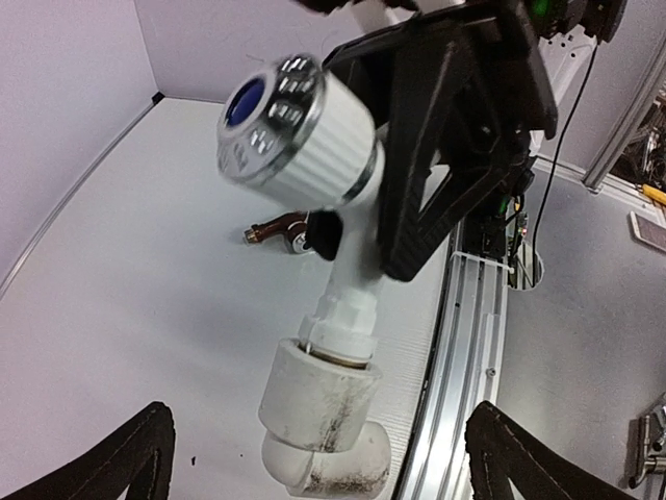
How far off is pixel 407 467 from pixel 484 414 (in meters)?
0.34

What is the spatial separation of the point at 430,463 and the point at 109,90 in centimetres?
90.5

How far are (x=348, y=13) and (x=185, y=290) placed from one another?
52.8 centimetres

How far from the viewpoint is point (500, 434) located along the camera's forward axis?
74 mm

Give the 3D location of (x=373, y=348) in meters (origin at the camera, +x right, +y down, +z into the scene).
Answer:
(0.016, 0.034, 0.112)

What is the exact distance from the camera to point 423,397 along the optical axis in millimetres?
402

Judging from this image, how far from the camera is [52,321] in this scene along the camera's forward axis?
0.44 metres

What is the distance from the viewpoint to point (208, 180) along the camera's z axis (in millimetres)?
602

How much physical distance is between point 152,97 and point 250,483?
2.860ft

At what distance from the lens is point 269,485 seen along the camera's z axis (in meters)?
0.34

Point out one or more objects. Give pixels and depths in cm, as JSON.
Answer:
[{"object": "faucet", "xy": [349, 271], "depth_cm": 11.2}]

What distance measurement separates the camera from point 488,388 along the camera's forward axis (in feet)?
1.30

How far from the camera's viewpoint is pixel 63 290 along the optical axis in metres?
0.47

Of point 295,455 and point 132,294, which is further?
point 132,294

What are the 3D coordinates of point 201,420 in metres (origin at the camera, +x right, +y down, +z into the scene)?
(-0.150, 0.215, 0.380)

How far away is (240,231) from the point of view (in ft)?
1.77

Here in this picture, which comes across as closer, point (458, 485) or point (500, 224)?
point (458, 485)

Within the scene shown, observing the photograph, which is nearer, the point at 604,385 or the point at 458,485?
the point at 458,485
